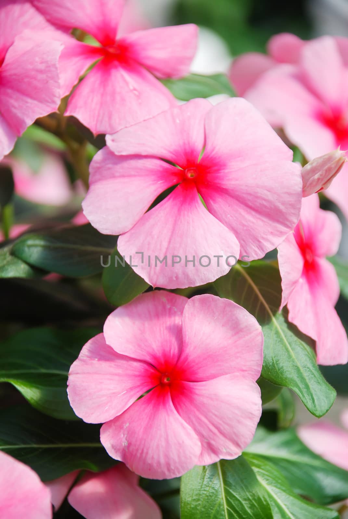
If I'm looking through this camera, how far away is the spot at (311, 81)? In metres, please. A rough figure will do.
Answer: The camera is 0.21 metres from the spot at (311, 81).
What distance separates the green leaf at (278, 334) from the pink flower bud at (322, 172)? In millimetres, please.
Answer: Roughly 36 millimetres.
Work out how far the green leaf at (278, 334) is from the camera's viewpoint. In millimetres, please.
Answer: It's about 164 millimetres away.
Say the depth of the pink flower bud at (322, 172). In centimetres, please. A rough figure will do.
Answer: Around 15 centimetres.
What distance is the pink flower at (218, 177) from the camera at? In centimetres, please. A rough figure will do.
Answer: It's 16 centimetres away.
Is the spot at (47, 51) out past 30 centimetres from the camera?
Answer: No
